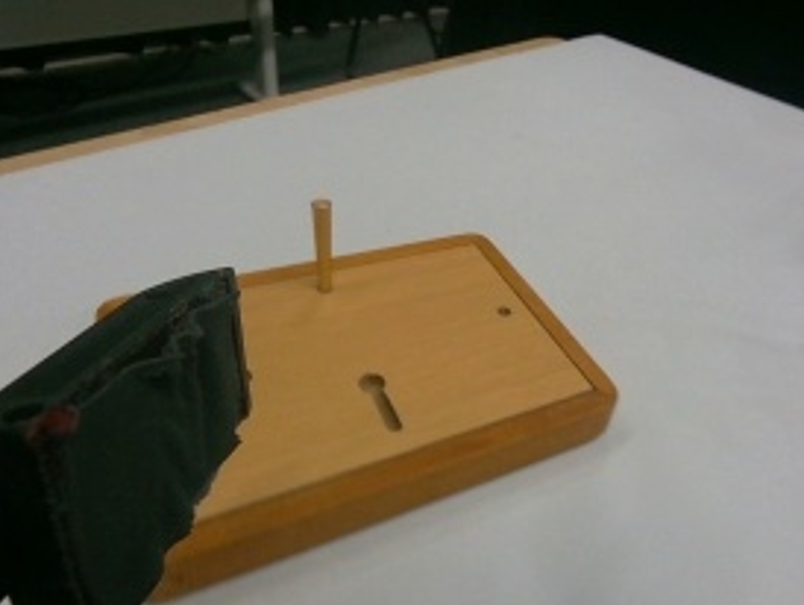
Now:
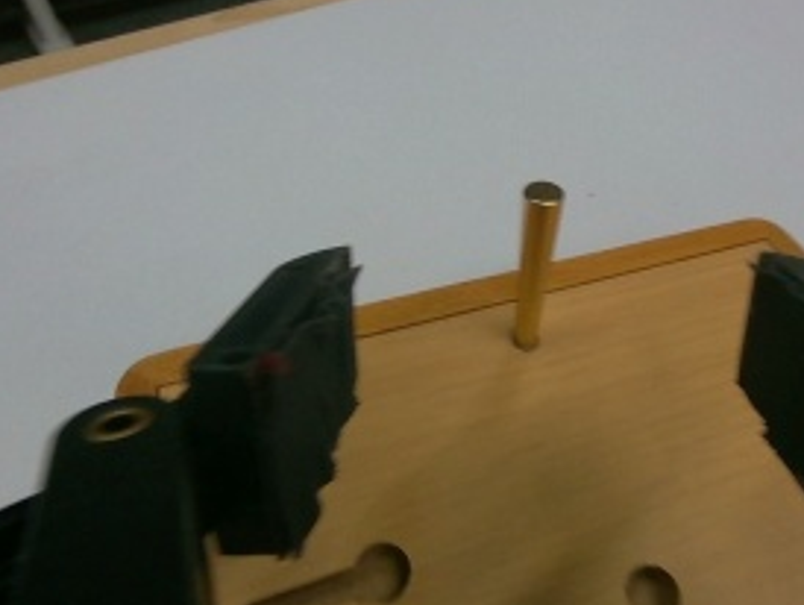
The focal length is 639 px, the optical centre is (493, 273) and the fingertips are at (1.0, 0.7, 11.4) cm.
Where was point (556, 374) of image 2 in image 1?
[341, 302]
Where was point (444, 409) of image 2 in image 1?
[274, 318]
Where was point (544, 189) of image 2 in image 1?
[322, 202]
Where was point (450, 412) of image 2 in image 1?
[277, 319]
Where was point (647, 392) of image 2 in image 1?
[392, 308]
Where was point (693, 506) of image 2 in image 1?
[408, 350]
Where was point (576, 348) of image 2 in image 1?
[356, 291]
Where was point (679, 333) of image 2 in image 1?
[417, 284]
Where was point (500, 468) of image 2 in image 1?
[302, 340]
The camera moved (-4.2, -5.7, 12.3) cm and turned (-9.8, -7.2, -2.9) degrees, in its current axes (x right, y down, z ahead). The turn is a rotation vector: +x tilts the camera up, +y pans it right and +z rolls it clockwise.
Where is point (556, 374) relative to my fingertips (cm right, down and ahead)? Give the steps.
In image 1: (341, 302)
Lens distortion: small
Without the rotation = (341, 302) rotated by (9.8, 7.2, 2.9) degrees = (425, 187)
Disparity in y = 187 - 374 = -187 px
Pixels from centre = 187 - 273 = -86 px
Depth = (focal length · move down - pixels from centre · move ahead) / disparity = (639 · (-5.7) - (-86) · 12.3) / (-187) = (-3642.3 - (-1057.8)) / (-187) = -2584.5 / (-187) = 13.8 cm
Right of the camera = (x - centre x) · depth / focal length = (556 - 493) · 13.8 / 639 = 1.4 cm
Down from the camera = (y - centre y) · depth / focal length = (374 - 273) · 13.8 / 639 = 2.2 cm
From the fingertips = (right, down, depth) - fingertips = (1.4, 2.2, 13.8) - (1.0, 0.7, 11.4) = (0.4, 1.5, 2.4) cm
Between the fingers? no
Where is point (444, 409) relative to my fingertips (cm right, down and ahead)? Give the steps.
In image 1: (274, 318)
Lens distortion: small
Without the rotation = (274, 318) rotated by (9.8, 7.2, 2.9) degrees = (361, 200)
Disparity in y = 200 - 409 = -209 px
Pixels from centre = 200 - 273 = -73 px
Depth = (focal length · move down - pixels from centre · move ahead) / disparity = (639 · (-5.7) - (-73) · 12.3) / (-209) = (-3642.3 - (-897.9)) / (-209) = -2744.4 / (-209) = 13.1 cm
Right of the camera = (x - centre x) · depth / focal length = (444 - 493) · 13.1 / 639 = -1.0 cm
Down from the camera = (y - centre y) · depth / focal length = (409 - 273) · 13.1 / 639 = 2.8 cm
From the fingertips = (right, down, depth) - fingertips = (-1.0, 2.8, 13.1) - (1.0, 0.7, 11.4) = (-2.0, 2.1, 1.7) cm
Between the fingers? no
